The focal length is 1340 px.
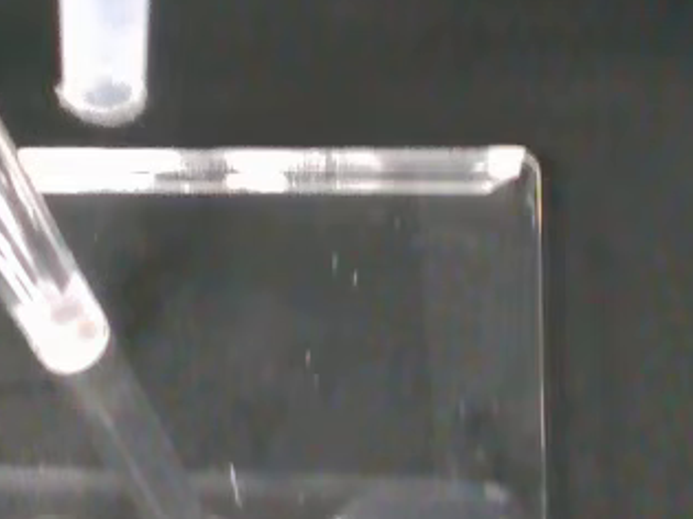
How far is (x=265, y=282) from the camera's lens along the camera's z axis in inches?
11.64

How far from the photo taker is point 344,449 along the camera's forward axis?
275 mm

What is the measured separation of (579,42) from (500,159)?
4.0cm

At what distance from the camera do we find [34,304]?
0.26m

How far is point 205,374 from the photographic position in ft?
0.94

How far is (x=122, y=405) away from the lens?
0.28 metres

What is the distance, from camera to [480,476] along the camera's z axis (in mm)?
269

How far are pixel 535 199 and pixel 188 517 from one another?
10.3 centimetres

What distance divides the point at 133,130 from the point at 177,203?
25 millimetres

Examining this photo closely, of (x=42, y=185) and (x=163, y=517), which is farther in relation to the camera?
(x=42, y=185)

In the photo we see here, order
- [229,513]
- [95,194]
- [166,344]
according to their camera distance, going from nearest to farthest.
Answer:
1. [229,513]
2. [166,344]
3. [95,194]

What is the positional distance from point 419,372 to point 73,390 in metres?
0.07

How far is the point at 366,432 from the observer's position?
27.6cm

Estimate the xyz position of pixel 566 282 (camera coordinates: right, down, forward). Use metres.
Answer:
(0.048, 0.005, 0.290)

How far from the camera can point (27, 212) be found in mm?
244

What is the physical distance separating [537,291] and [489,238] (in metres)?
0.02

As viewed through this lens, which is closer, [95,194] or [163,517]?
[163,517]

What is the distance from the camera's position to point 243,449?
277 mm

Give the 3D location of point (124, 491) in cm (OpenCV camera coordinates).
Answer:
(-4.5, 4.7, 27.5)

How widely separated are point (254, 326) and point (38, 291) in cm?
5.0

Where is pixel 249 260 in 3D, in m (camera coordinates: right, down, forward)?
(-0.022, 0.000, 0.299)

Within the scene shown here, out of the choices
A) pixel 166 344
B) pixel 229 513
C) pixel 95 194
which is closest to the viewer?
pixel 229 513

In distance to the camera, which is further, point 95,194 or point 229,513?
point 95,194
